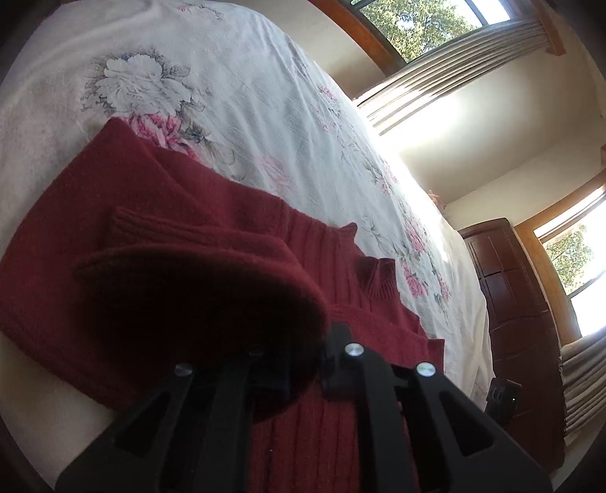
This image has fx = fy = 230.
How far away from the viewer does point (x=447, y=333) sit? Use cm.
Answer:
54.3 centimetres from the camera.
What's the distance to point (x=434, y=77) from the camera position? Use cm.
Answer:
It's roughly 102.4 centimetres from the lens.
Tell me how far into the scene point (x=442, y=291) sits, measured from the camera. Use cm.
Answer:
68.8 centimetres, roughly.
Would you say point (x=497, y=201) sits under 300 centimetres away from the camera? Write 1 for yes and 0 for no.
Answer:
1
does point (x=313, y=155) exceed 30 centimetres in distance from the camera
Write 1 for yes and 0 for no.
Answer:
1
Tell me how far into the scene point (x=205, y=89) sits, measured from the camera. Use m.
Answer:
Around 0.254 metres.
